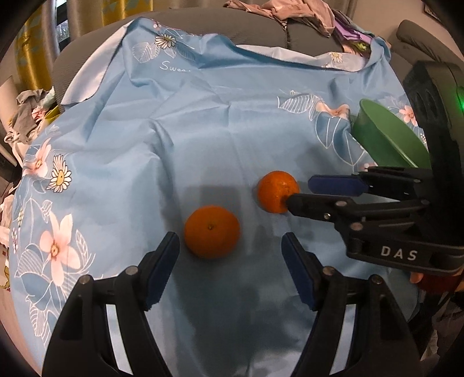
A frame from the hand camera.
Input: Relative to the green bowl located at (369, 131), which way is the orange located at (211, 229) in the photo: right or left?
Output: Left.
Input: Moving the green bowl located at (369, 131) horizontally to reach the blue cloth located at (186, 119): right or left?
Output: Left.
Input: In the camera image, is the orange located at (211, 229) up or down from the blue cloth located at (186, 119)?
Output: Down.
Input: Is the orange located at (211, 229) too broad to fit between fingers with a 6 cm opening?
Output: No.
Input: Is the green bowl located at (369, 131) farther from or closer to the camera than the orange located at (211, 229)? State which.
Output: Farther.
Input: Toward the orange located at (211, 229) in the image: is the green bowl located at (369, 131) moved up or down?
Output: Down.
Input: In this wrist-camera image, is the orange located at (211, 229) farther from the camera than the blue cloth located at (186, 119) or closer to it?
Output: Closer.
